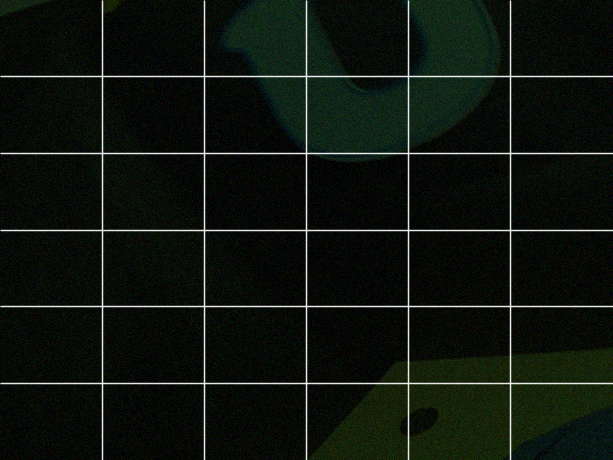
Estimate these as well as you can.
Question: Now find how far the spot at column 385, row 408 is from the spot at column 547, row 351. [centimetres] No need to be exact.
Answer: 24

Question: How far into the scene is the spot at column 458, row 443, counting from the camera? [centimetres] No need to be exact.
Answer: 43

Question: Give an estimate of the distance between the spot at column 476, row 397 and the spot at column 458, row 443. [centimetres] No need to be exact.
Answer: 9

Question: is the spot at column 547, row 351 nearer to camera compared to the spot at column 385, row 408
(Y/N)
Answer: Y

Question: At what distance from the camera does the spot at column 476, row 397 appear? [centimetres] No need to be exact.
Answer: 50

